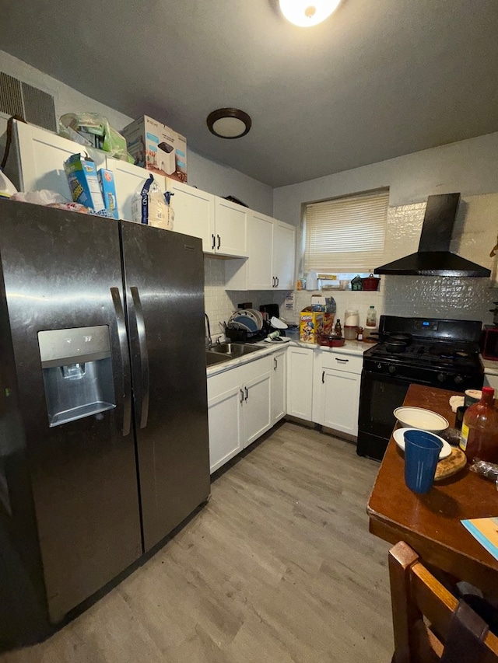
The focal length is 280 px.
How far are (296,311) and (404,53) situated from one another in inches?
90.5

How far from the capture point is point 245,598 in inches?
51.5

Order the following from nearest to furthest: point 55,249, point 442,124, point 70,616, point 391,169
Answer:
1. point 55,249
2. point 70,616
3. point 442,124
4. point 391,169

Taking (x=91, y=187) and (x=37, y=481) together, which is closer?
(x=37, y=481)

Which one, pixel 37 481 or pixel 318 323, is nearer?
pixel 37 481

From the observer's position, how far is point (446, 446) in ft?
3.07

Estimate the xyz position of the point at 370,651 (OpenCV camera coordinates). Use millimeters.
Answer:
(493, 1298, 1116)

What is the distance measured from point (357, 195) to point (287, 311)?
1461mm

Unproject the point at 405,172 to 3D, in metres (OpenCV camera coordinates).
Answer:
(1.46, -1.48, 2.56)

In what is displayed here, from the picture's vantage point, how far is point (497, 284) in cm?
225

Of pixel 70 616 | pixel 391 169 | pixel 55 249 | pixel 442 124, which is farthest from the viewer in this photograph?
pixel 391 169

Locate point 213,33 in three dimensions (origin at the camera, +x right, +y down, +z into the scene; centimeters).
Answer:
(-17, -143, 132)

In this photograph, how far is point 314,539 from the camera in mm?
1612

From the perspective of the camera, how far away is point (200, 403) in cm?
166

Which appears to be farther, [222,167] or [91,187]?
[222,167]

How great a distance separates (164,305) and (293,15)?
4.54 ft

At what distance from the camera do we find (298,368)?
274cm

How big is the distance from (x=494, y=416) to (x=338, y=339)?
1.65 m

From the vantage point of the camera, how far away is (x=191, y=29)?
51.4 inches

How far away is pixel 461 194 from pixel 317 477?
2631 millimetres

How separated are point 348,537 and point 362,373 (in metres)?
1.16

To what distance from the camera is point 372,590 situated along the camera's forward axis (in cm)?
134

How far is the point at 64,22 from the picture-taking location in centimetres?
127
